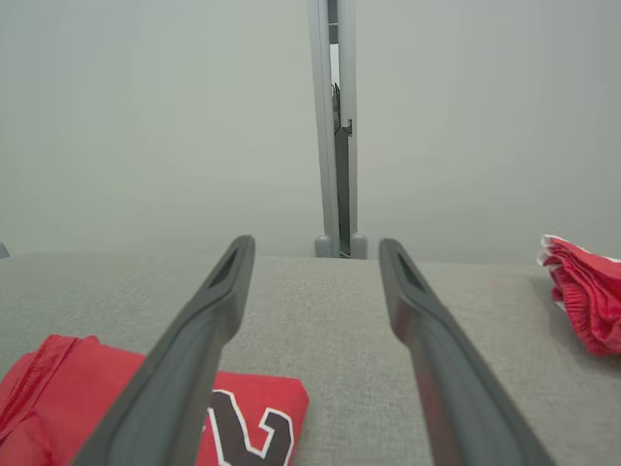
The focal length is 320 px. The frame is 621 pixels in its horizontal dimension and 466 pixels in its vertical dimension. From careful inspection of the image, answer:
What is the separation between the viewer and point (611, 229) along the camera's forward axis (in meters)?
0.638

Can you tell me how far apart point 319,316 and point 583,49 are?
661 mm

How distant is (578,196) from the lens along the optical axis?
0.625m

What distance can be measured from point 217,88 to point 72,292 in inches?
18.61

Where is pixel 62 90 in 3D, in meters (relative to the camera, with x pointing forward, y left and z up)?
(0.714, 0.569, 0.326)

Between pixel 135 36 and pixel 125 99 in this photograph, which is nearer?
pixel 135 36

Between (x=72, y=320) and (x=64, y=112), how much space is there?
2.087ft

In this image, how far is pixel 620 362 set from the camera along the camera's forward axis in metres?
0.233

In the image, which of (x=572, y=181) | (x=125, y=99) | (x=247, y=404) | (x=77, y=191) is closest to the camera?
(x=247, y=404)

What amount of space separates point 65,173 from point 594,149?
3.957 feet

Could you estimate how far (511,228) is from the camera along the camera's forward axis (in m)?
0.682

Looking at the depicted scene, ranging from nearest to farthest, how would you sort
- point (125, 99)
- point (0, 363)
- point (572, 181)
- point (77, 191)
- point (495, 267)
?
point (0, 363) → point (495, 267) → point (572, 181) → point (125, 99) → point (77, 191)

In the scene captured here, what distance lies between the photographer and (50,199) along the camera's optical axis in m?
0.850

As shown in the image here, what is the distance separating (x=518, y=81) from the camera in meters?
0.563

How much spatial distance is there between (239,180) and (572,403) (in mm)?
681

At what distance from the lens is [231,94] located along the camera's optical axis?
2.173 ft

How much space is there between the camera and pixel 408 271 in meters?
0.092

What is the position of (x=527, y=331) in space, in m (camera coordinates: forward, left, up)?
(0.273, -0.194, -0.088)

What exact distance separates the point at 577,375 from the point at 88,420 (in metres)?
0.338

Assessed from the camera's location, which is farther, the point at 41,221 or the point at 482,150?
the point at 41,221

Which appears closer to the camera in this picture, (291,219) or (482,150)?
(482,150)

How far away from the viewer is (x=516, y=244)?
69.4cm

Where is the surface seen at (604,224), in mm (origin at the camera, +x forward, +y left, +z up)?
(637, -627, 19)
